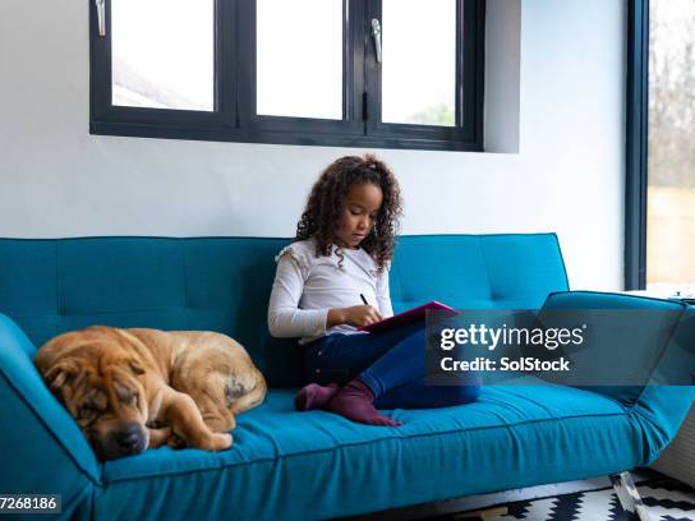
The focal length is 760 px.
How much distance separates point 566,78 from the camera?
3.19 metres

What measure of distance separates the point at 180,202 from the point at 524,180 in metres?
1.42

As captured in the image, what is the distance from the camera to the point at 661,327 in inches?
83.5

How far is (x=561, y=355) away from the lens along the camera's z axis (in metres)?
2.31

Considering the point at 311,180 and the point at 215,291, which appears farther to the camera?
the point at 311,180

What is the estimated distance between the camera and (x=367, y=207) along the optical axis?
2.30 meters

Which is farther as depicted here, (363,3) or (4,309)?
(363,3)

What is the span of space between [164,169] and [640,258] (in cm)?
208

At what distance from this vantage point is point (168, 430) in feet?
5.37

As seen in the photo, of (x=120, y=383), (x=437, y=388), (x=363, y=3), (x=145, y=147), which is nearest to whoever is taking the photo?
(x=120, y=383)

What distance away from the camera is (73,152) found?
2.34 m

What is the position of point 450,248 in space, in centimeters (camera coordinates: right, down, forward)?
(35, -4, 257)

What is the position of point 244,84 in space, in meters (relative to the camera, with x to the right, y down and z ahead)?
(-0.37, -0.63, 2.74)

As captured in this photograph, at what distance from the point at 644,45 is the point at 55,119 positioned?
244 cm

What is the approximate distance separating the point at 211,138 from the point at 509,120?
1240mm

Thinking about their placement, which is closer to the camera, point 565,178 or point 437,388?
point 437,388

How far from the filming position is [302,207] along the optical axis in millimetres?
2670

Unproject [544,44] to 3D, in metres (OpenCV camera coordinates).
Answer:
(0.82, -0.90, 3.15)

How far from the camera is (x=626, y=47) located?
10.9 feet

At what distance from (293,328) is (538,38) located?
177cm

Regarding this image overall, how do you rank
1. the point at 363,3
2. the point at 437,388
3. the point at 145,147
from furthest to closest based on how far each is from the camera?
the point at 363,3 → the point at 145,147 → the point at 437,388

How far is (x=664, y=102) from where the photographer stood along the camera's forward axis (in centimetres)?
329

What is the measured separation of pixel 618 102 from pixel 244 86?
5.43 feet
